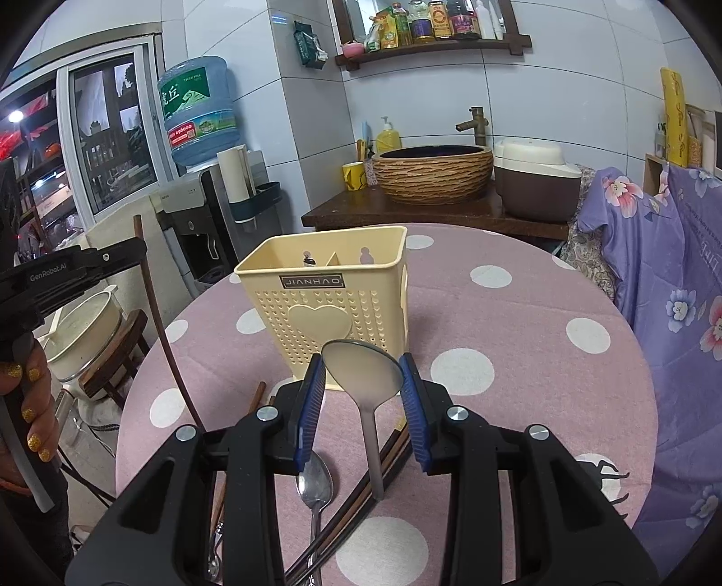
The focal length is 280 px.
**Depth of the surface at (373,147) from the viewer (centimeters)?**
Approximately 100.4 cm.

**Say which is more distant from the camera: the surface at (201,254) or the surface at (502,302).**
The surface at (201,254).

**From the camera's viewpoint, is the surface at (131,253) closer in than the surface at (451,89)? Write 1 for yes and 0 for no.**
1

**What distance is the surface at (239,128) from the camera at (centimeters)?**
Approximately 83.3 cm.

